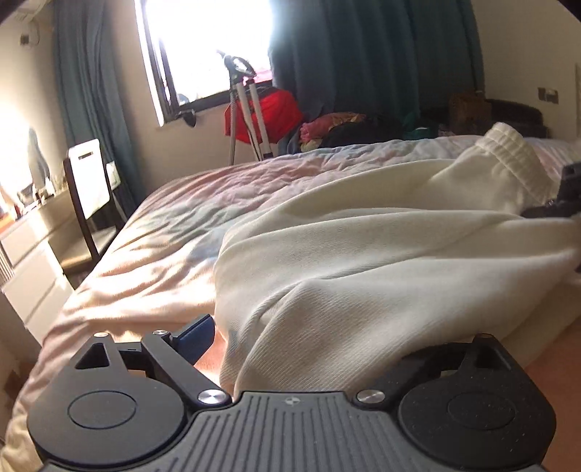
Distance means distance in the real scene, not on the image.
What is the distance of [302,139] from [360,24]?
0.899 m

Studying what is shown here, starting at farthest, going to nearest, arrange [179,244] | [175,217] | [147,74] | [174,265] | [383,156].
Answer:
[147,74]
[383,156]
[175,217]
[179,244]
[174,265]

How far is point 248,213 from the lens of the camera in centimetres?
48.2

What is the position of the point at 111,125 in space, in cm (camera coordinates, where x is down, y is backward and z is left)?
(-88.3, -141.9, 126.1)

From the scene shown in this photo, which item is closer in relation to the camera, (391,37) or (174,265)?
(174,265)

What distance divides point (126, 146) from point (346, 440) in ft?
6.659

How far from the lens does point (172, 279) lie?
1.048ft

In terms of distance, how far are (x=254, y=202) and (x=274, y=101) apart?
3.244 ft

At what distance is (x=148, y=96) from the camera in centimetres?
144.2

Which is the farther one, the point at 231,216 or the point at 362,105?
the point at 362,105

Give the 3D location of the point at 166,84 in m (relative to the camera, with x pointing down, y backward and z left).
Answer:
(-1.203, -1.508, 0.901)

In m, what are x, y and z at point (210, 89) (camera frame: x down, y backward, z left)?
(-1.124, -1.565, 0.567)

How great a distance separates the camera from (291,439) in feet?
0.155

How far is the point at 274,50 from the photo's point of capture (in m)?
1.284

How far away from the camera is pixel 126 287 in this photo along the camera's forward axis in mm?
317

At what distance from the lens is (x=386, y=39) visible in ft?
4.046

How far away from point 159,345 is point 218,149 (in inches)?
70.14

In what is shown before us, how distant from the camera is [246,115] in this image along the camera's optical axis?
1.081 metres

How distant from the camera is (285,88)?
4.612 ft

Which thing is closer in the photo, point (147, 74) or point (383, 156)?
point (383, 156)

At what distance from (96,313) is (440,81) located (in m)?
2.086

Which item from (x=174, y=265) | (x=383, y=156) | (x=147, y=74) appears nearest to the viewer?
(x=174, y=265)

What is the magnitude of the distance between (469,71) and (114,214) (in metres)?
2.583
